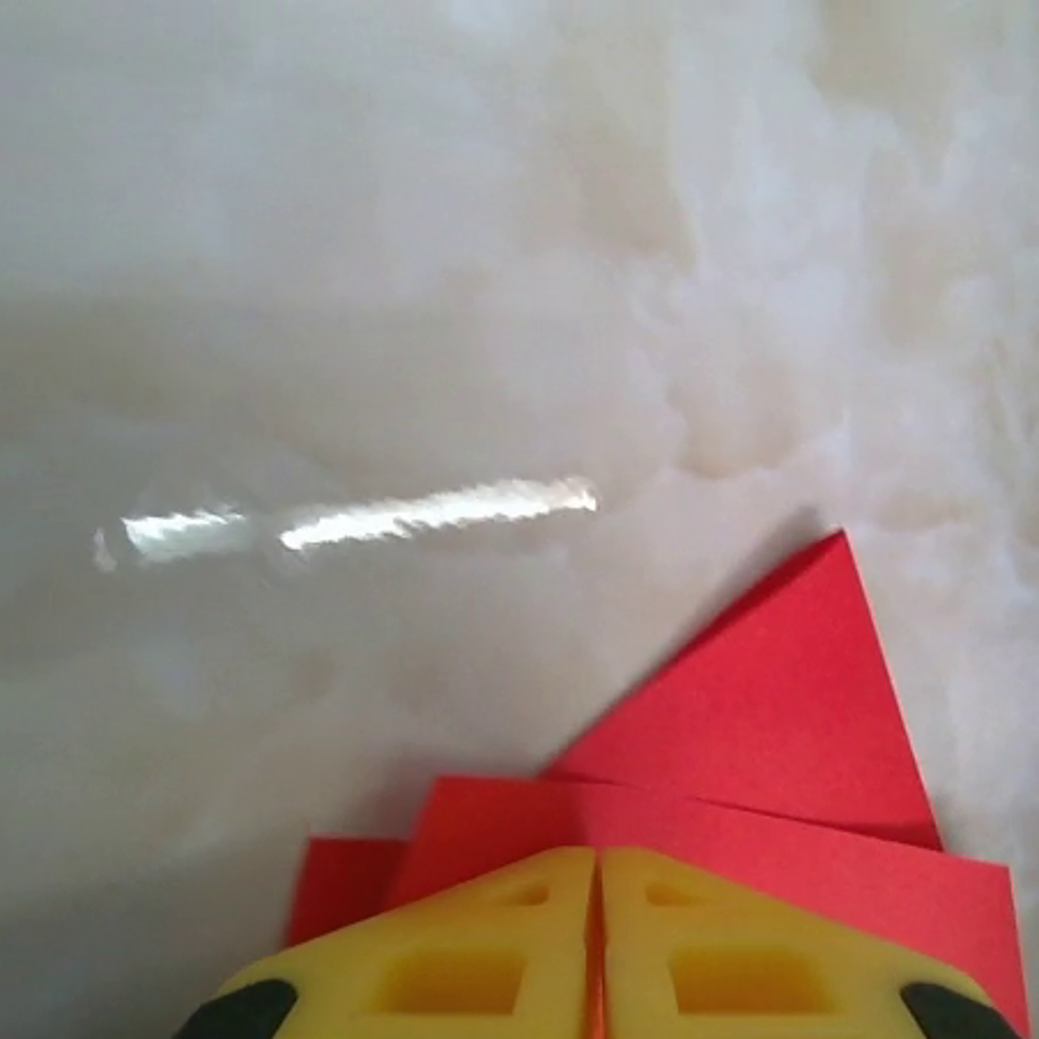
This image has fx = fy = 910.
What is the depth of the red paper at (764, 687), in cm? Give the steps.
Actual size ≈ 2.9 cm
Edge pixels: (742, 807), (788, 559)
Apparent size = sqrt((788 - 742)^2 + (807 - 559)^2) = 252 px
Distance = focal length * actual size / apparent size = 910 * 2.9 / 252 = 10.5 cm
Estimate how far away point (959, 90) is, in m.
0.12
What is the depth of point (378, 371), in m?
0.08
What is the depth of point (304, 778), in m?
0.07
